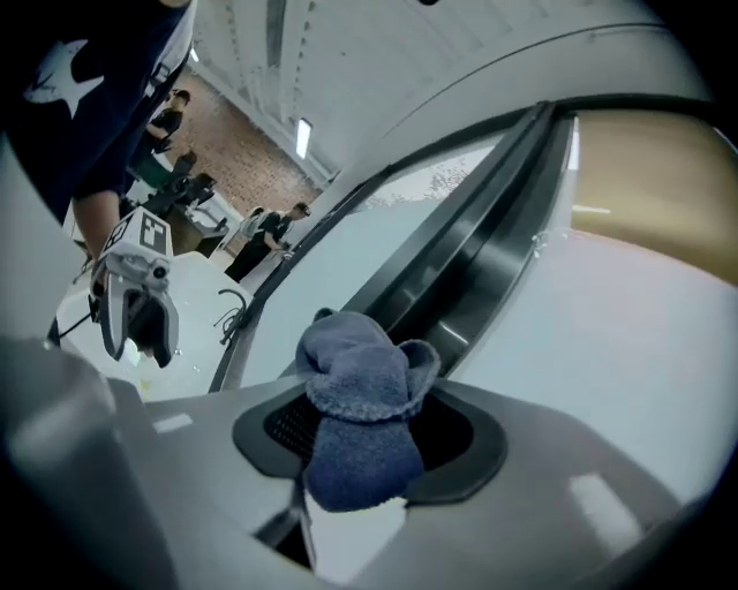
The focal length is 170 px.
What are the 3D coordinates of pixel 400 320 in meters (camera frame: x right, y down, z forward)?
(0.042, 0.041, 0.228)

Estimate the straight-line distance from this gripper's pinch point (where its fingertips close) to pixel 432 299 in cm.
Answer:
16.6

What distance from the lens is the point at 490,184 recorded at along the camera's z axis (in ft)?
0.889

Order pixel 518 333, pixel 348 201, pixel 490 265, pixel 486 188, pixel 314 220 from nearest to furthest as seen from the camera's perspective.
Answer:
pixel 518 333 → pixel 490 265 → pixel 486 188 → pixel 348 201 → pixel 314 220

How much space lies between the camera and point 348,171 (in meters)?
2.513

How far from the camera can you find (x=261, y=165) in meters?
2.786

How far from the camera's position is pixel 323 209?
99.35 inches

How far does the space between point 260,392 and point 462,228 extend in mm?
313

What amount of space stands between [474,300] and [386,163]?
2.254 m

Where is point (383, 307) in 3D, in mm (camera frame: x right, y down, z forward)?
(22, 26, 260)

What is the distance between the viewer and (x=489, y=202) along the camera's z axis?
0.812 ft

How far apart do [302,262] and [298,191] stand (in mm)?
2625

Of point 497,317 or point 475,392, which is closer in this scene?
point 475,392

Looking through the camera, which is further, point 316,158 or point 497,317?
point 316,158

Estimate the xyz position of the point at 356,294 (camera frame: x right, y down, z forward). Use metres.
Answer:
(-0.022, 0.008, 0.311)

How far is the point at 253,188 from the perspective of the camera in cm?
286.8

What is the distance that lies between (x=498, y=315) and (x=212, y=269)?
6.681 feet

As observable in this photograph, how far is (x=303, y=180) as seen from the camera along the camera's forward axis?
3189 millimetres

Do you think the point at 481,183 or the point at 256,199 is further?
the point at 256,199

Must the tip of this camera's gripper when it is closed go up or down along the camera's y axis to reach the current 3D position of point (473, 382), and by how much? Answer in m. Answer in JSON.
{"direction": "down", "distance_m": 0.047}

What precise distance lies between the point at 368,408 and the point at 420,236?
288mm

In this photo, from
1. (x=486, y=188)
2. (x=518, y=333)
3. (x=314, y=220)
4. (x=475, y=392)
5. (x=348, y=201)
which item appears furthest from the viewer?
(x=314, y=220)

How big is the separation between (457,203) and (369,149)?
2.320m

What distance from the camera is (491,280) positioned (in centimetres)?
20.7

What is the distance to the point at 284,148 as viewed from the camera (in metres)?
2.759

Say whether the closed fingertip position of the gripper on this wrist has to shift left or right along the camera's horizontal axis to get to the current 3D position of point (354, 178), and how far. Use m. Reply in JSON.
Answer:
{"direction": "left", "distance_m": 0.230}

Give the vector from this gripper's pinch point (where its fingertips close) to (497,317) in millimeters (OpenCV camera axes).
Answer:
(164, -19, 77)
